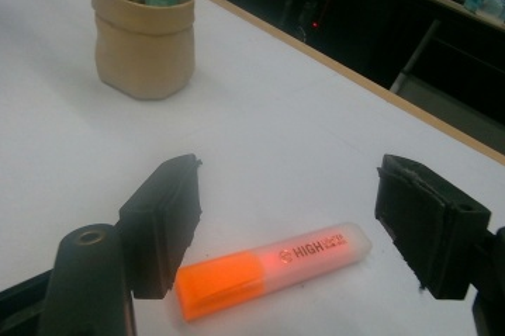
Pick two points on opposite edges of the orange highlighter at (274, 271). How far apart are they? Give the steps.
True size ~ 2.3 cm
Opposite edges: (266, 245), (280, 288)
Size in the image = sqrt((280 - 266)**2 + (288 - 245)**2) = 45 px
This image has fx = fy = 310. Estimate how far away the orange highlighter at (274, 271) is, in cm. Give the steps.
Depth = focal length * true size / size in the image = 310 * 2.3 / 45 = 15.8 cm
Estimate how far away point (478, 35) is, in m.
0.937
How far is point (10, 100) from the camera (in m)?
0.216
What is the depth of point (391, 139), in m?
0.330
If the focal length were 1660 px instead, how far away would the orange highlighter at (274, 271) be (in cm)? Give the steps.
Depth = focal length * true size / size in the image = 1660 * 2.3 / 45 = 84.8 cm
